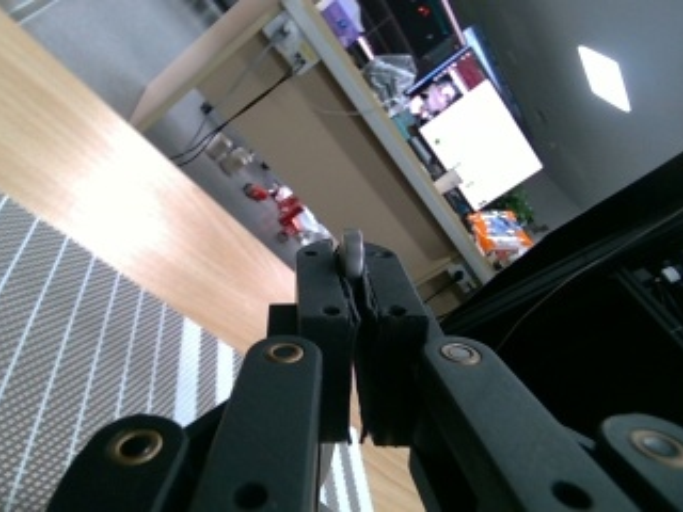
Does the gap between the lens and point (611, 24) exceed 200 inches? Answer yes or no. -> no
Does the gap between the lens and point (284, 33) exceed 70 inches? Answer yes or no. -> no
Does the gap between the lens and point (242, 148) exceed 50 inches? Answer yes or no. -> yes
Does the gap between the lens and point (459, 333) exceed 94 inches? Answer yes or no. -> no
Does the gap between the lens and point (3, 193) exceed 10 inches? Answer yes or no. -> no
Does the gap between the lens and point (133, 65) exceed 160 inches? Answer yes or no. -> no
